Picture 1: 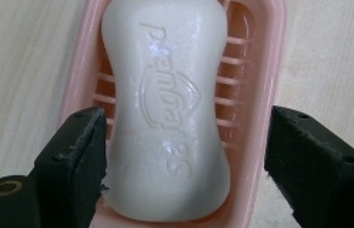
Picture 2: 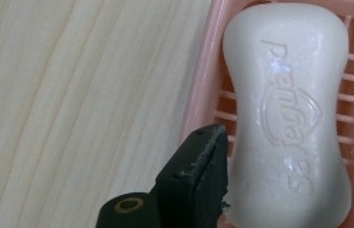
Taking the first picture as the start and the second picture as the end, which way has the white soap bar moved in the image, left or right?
right
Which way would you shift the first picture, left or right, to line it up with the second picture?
right
